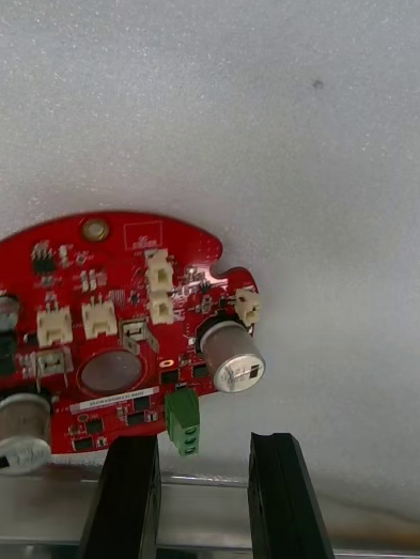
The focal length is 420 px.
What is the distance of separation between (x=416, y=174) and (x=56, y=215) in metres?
0.105

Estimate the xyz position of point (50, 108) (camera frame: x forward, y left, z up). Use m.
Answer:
(0.101, 0.040, 0.043)

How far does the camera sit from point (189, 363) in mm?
137

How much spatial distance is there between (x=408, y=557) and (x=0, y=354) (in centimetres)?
17.9

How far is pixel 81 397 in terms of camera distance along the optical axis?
134 mm

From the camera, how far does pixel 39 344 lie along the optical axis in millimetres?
119

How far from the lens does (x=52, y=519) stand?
0.483ft

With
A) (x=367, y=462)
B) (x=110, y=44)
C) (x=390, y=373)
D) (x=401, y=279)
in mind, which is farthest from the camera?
(x=367, y=462)

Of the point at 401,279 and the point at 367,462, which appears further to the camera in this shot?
the point at 367,462

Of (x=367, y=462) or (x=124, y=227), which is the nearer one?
(x=124, y=227)

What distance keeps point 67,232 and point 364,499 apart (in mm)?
175

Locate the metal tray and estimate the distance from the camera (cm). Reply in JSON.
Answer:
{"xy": [218, 548], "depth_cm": 16.0}

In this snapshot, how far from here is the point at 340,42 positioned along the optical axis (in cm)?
10.2

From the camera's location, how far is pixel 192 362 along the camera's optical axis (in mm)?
137

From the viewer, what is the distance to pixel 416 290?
143mm

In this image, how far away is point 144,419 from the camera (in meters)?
0.145

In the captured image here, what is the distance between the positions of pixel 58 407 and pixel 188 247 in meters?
0.067

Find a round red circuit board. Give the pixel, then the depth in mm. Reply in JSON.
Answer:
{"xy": [109, 335], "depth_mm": 123}

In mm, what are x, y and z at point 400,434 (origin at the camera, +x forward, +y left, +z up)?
(179, -79, -64)
